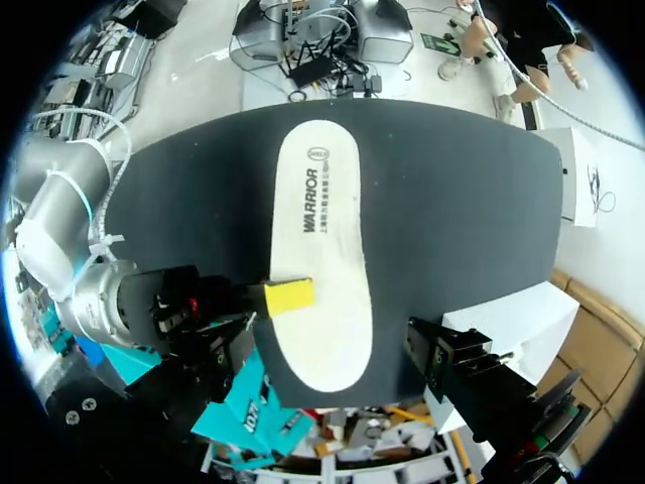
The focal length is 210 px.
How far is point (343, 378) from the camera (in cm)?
17.4
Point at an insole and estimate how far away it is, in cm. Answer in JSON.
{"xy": [328, 272], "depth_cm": 16.7}
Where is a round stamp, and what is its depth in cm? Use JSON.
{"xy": [319, 153], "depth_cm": 15.9}
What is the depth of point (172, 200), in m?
0.300
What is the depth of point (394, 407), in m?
1.509
